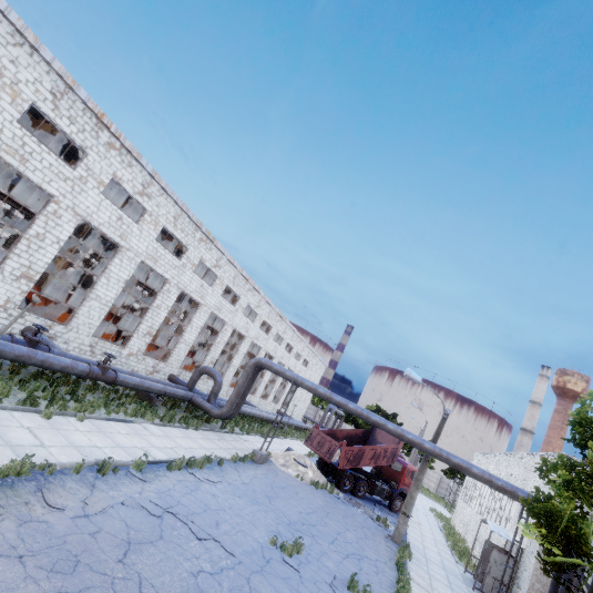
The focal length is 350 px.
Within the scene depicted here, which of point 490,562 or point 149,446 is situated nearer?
point 149,446

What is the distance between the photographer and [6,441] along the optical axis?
28.2 feet

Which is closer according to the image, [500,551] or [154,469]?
[154,469]

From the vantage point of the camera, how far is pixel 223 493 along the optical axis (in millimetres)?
13153

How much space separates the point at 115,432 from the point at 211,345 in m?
17.6

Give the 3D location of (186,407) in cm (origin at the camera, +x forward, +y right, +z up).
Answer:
(2348, -739, -733)

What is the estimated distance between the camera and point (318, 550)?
12972 millimetres

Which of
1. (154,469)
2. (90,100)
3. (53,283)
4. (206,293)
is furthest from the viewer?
(53,283)

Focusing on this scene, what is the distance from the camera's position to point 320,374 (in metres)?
64.1

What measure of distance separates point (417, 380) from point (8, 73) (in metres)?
21.5

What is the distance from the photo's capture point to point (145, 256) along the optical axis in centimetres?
2083

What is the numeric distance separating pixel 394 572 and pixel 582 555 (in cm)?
658

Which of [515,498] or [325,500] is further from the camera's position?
[325,500]

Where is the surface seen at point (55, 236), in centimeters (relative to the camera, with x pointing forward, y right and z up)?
(1583, -1130, 282)

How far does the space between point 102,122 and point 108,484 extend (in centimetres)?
1513

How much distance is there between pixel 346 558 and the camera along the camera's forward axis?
45.0 feet

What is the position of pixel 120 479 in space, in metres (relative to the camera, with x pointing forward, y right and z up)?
(9.96, -5.03, -5.17)

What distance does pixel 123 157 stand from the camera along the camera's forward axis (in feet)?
57.0

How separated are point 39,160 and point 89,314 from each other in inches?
323

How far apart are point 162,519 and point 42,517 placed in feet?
10.3

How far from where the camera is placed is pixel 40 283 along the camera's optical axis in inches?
1314

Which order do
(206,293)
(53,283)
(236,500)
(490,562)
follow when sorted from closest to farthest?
(236,500)
(490,562)
(206,293)
(53,283)

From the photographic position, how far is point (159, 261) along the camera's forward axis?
71.8 ft
